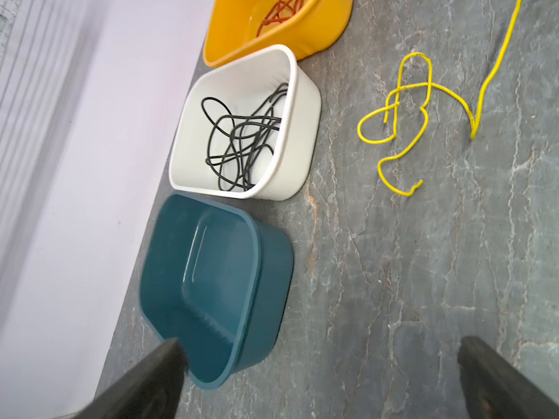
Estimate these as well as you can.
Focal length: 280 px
On screen, relative to the dark teal plastic tub located at <218, 266>, is the white plastic tub located at <243, 81> up or down?
Answer:
up
Is the claw right of the dark teal plastic tub located at <218, 266>?
Answer:
yes
What's the horizontal direction, as seen in this image, that the white plastic tub located at <243, 81> should be moved to line up with the gripper?
Answer:
right
